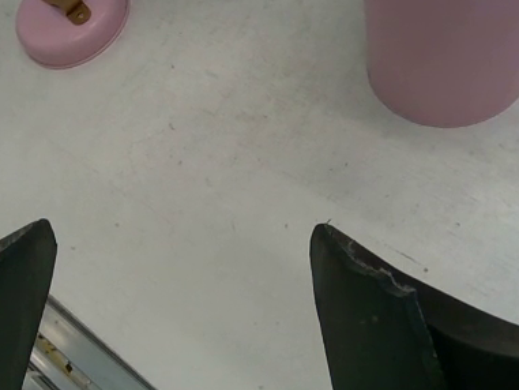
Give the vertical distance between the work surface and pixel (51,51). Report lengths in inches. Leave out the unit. 0.7
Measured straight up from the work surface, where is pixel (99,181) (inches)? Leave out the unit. 0.0
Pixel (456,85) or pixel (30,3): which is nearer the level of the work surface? pixel (30,3)
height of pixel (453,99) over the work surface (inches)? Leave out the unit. 1.3
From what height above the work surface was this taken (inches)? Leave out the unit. 13.4
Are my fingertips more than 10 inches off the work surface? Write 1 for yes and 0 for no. 0
